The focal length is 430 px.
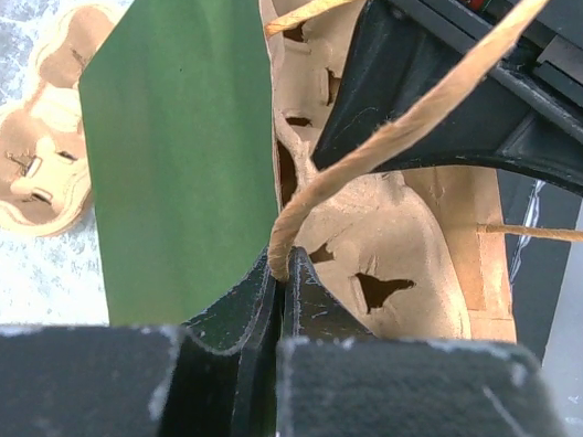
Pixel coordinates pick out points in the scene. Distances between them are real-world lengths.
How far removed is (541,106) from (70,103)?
0.37 m

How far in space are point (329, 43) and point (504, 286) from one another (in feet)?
0.47

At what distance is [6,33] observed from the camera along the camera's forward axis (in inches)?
17.14

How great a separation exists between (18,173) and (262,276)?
0.37 metres

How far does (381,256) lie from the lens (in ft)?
0.74

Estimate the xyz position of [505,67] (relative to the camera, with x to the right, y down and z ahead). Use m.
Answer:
(0.058, -0.041, 0.113)

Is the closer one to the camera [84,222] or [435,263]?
[435,263]

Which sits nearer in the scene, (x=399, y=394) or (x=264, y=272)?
(x=399, y=394)

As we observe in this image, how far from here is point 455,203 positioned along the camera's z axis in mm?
218

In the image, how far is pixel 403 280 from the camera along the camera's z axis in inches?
8.70

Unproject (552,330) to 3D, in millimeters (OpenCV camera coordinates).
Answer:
(265, 114, 430)

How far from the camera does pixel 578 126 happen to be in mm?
103

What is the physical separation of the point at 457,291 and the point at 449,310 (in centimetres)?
1.1

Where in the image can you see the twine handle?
(417, 103)

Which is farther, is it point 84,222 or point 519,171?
point 84,222

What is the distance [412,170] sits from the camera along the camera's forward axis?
22.8 cm

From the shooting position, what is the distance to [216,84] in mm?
161

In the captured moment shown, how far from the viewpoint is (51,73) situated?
378mm
